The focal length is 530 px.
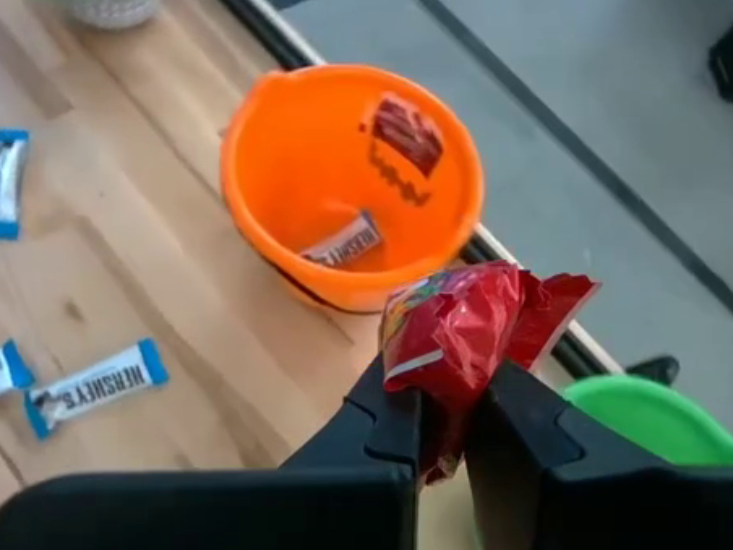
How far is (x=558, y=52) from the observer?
1870 millimetres

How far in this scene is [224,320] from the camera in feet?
1.384

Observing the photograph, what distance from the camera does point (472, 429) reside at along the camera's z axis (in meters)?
0.088

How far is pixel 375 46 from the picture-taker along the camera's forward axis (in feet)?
5.652

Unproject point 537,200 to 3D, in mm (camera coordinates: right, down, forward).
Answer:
(521, -226, 1570)

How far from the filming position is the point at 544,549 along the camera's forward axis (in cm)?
6.2

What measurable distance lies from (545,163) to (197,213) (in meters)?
1.415

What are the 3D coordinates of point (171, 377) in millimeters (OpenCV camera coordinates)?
(-143, 75, 398)

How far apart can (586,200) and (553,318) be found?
164.5 cm

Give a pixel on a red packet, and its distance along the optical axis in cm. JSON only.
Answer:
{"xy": [459, 325], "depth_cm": 8.9}

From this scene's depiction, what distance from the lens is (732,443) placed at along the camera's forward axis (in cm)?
29.3

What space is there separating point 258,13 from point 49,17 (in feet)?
0.630

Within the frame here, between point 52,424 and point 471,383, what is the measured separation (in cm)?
37.1

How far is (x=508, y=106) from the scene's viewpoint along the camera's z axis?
5.627 ft

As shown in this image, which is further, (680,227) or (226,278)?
(680,227)

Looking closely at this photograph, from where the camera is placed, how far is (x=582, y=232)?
1.545 meters

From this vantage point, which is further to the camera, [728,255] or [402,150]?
[728,255]

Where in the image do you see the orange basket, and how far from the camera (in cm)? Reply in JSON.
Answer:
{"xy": [351, 179], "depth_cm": 44.9}

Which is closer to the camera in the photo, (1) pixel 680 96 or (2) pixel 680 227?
(2) pixel 680 227

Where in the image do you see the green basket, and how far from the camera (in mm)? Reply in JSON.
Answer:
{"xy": [664, 424], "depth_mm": 318}
